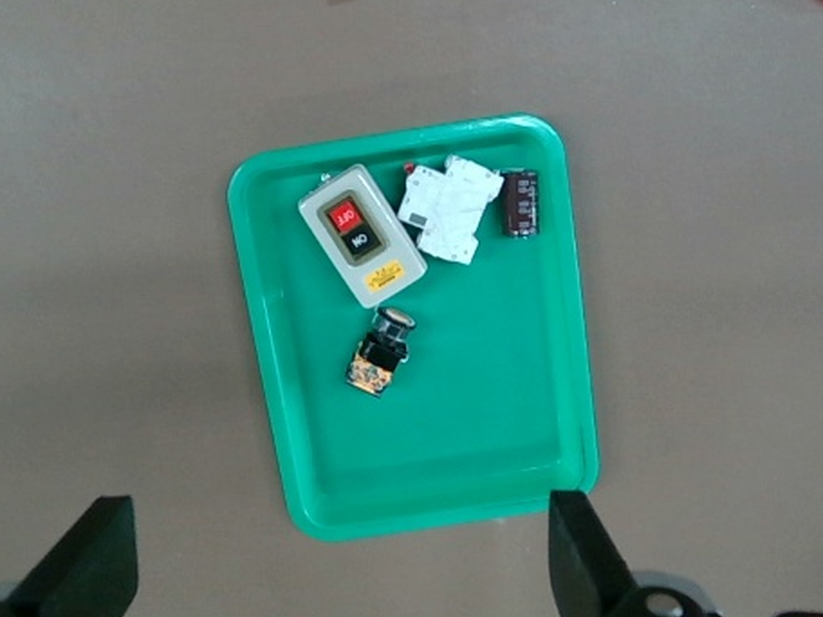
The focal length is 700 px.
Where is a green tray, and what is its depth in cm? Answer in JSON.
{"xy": [482, 424], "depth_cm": 60.4}
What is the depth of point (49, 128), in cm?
56.0
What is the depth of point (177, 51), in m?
0.551
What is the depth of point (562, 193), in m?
0.551
